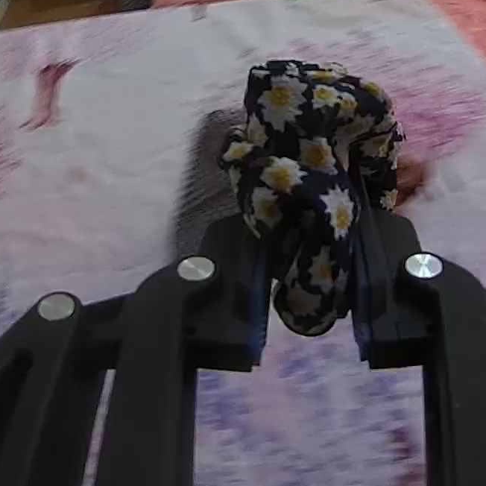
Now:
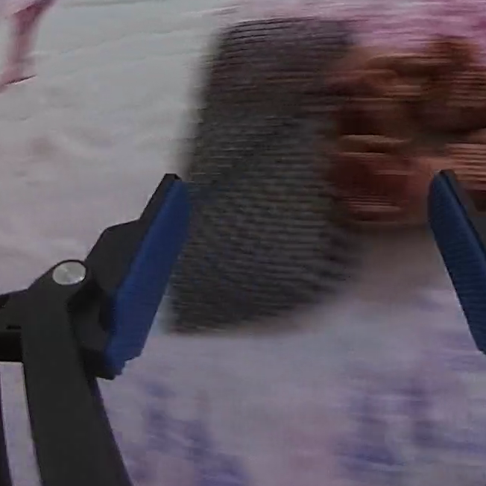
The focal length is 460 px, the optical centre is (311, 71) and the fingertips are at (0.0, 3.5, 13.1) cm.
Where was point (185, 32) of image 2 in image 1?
[182, 109]
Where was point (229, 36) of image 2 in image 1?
[213, 117]
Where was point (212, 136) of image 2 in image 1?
[203, 180]
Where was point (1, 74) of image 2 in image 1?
[32, 116]
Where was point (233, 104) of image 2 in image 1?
[216, 162]
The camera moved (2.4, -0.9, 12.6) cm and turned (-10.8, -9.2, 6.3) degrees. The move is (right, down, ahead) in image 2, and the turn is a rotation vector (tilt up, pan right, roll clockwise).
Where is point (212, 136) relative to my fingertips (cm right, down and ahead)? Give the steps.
Match in image 1: (203, 180)
Lens distortion: too large to triangulate
Estimated depth ≈ 19.9 cm
Right of the camera = (x − centre x) × depth ÷ focal length = (212 − 311) × 19.9 ÷ 460 = -4.3 cm
Down from the camera = (y − centre y) × depth ÷ focal length = (136 − 71) × 19.9 ÷ 460 = 2.8 cm
From the fingertips = (right, down, depth) − fingertips = (-4.3, 2.8, 19.9) − (0.0, 3.5, 13.1) = (-4.3, -0.7, 6.8) cm
Between the fingers? no
